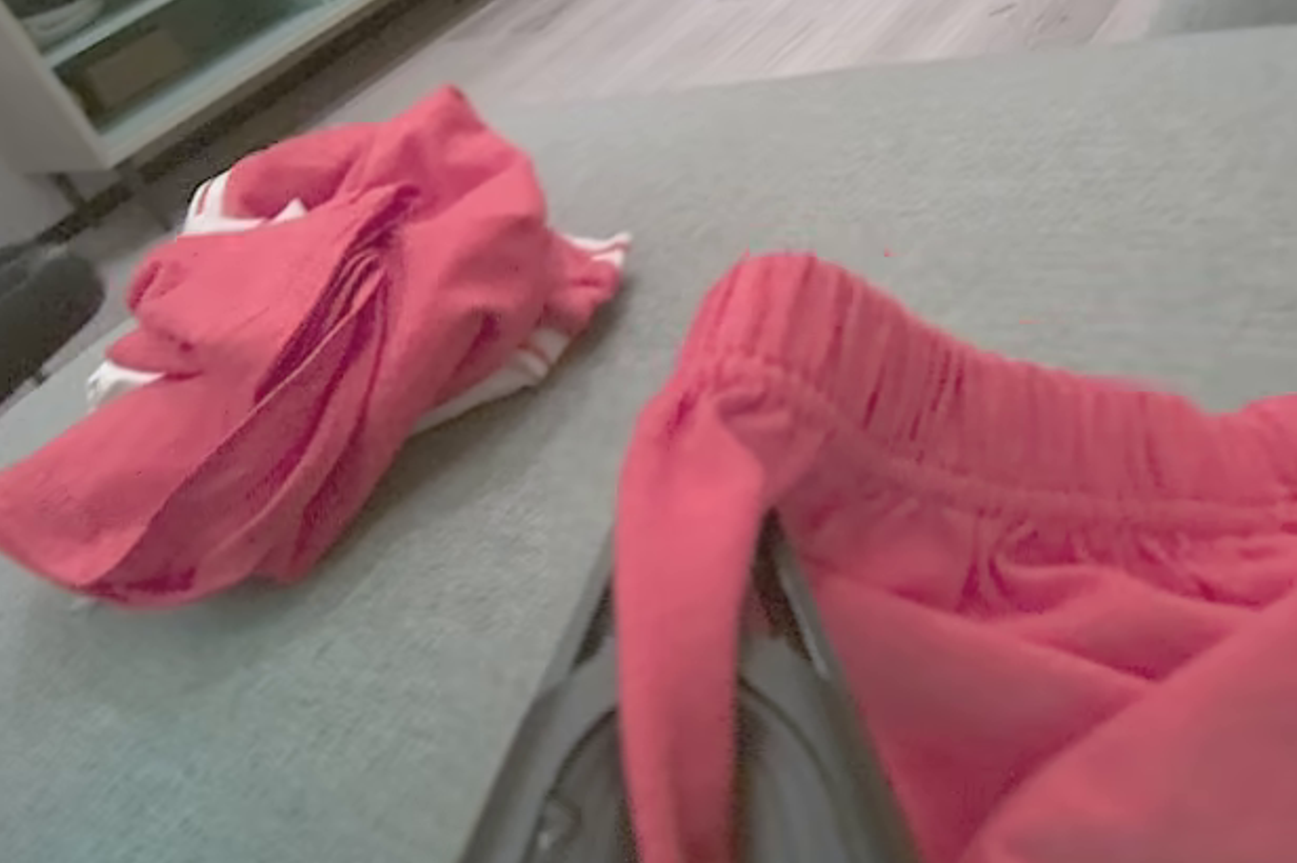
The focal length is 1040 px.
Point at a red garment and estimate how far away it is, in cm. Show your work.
Position in the image: (331, 316)
Endpoints: (38, 571), (519, 151)
Size in pixels = √((519 − 38)² + (571 − 151)²) = 639 px
Actual size ≈ 16.7 cm
Depth = focal length × actual size / size in pixels = 1040 × 16.7 / 639 = 27.2 cm
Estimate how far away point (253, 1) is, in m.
2.070
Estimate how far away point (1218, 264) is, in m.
0.215
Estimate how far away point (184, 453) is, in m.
0.252
